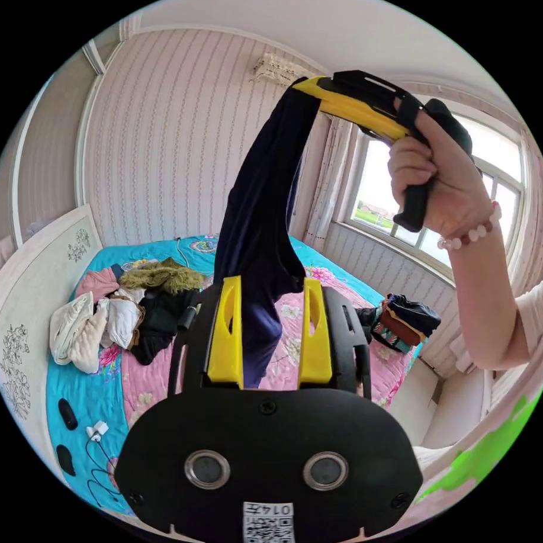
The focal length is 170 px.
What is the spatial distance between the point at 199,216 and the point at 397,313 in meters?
2.04

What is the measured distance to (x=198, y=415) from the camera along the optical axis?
0.04 meters

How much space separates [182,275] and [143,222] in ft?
3.81

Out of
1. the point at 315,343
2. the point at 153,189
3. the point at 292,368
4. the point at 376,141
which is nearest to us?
the point at 315,343

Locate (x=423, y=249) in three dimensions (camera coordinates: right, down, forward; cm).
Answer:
(175.3, -26.8, 142.4)

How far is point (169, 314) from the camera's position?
76.0 cm

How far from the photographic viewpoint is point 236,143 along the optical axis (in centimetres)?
151.5

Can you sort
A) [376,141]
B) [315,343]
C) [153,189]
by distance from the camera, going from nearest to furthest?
[315,343]
[153,189]
[376,141]

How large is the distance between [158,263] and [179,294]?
0.47 meters

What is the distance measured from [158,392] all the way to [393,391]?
1.09m

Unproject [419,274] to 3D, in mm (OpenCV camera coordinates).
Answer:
(1607, 20, 1375)

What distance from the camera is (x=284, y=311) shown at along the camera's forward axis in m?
1.00

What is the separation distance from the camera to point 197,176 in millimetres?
1522

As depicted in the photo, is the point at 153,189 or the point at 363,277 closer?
the point at 153,189

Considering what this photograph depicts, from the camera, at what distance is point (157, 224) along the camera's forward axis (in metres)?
1.54

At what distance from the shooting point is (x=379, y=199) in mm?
1799

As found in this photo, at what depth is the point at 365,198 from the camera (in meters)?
1.97

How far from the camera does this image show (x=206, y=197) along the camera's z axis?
5.575ft

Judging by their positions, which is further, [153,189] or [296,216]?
[296,216]

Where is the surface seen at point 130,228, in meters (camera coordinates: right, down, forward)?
(-1.530, -0.472, 1.396)

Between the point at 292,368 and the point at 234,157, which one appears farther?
the point at 234,157

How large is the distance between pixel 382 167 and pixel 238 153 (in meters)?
1.80

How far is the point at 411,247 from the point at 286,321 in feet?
5.66
